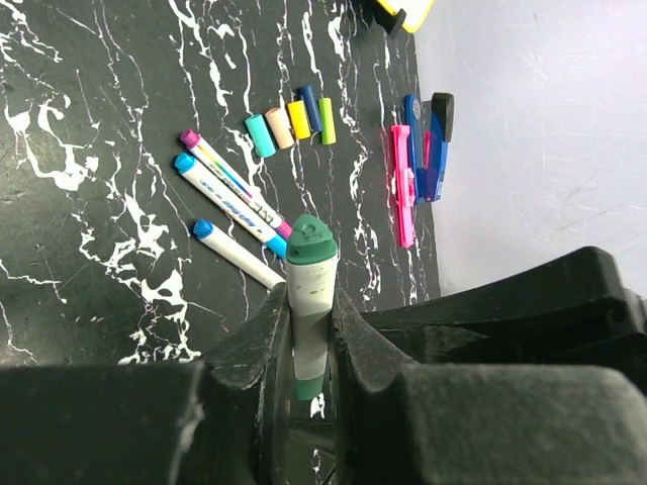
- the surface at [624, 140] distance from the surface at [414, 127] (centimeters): 27.2
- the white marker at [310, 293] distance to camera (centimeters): 11.0
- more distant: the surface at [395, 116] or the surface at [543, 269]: surface at [395, 116]
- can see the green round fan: No.
